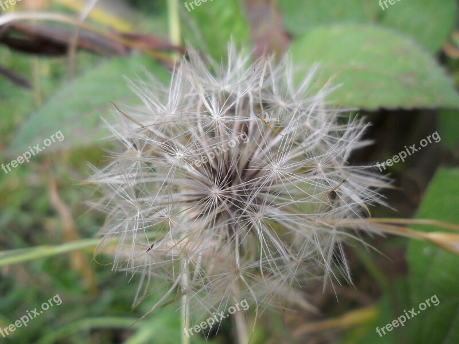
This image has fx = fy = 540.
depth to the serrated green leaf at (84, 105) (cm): 10.3
